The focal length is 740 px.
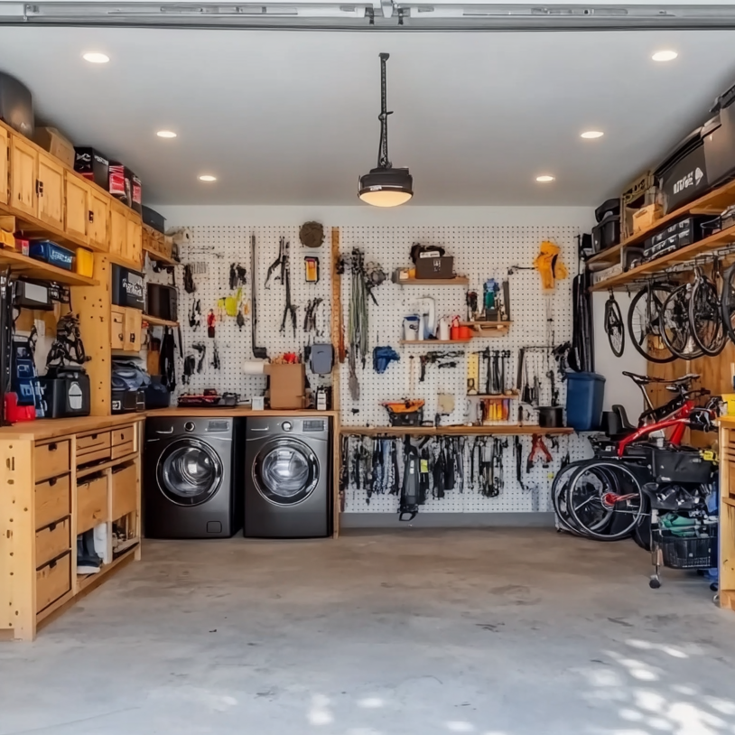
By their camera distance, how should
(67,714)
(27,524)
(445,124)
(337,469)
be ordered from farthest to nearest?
(337,469), (445,124), (27,524), (67,714)

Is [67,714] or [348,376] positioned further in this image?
[348,376]

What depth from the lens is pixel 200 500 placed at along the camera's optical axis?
604 centimetres

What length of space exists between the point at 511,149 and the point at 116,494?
11.8 ft

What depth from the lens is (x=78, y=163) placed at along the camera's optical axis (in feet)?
16.8

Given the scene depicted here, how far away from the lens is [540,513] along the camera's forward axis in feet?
22.4

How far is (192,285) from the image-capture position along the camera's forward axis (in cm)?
688

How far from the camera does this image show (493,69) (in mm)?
3865

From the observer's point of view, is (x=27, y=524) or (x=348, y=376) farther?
(x=348, y=376)

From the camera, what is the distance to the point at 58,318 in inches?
212

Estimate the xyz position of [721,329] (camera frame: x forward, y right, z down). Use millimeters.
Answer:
(5153, 2482, -269)

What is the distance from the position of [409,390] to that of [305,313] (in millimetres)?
1195

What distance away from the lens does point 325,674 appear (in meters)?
3.23

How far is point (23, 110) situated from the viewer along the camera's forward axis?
4.13m

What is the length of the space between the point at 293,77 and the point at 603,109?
6.13 feet

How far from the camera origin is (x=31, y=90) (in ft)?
13.8

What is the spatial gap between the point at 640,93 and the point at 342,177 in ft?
8.11

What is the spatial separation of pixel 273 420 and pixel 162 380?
1.34 metres

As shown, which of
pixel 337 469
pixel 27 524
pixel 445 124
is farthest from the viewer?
pixel 337 469

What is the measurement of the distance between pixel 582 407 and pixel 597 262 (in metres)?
1.32

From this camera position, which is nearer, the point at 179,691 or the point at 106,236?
the point at 179,691

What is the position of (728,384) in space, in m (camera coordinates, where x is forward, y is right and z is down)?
(5.24, 2.58, 0.12)

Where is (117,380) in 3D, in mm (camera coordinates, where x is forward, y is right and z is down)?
(5639, -1887, 99)
